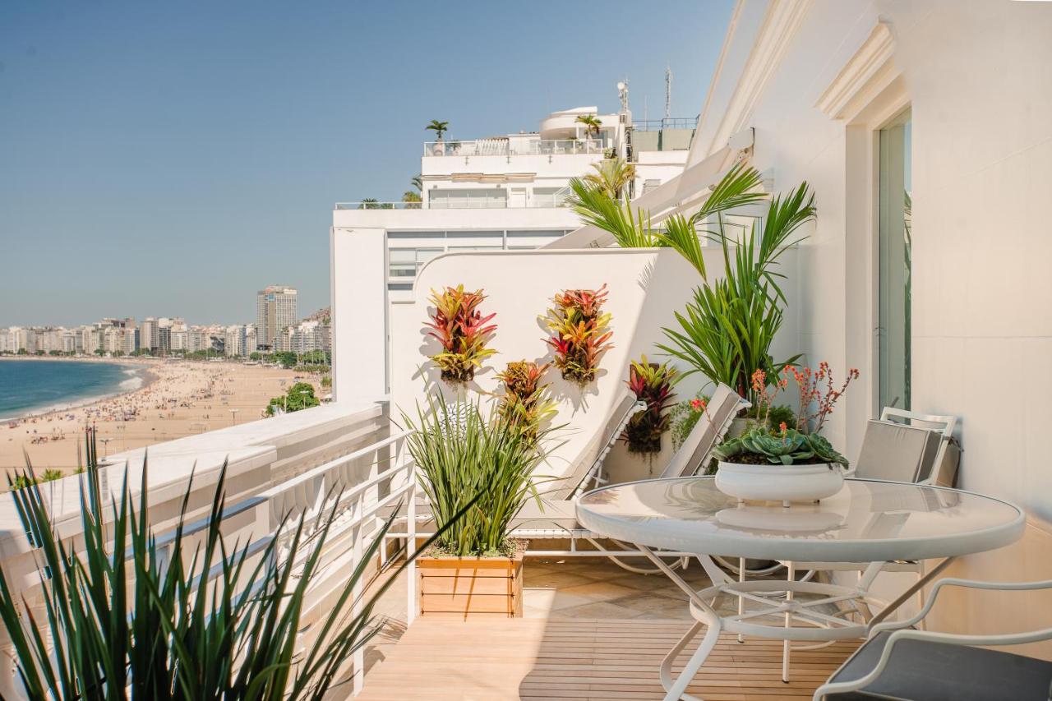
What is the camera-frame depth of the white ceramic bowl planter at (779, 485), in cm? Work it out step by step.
Edges: (714, 482), (843, 485)
Real size parallel to the image plane: about 33.1 cm
Apparent size = sqrt((843 - 714)^2 + (485 - 482)^2) = 129 px
Focal length: about 860 px
Depth = focal length * real size / apparent size = 860 * 33.1 / 129 = 220.7 cm
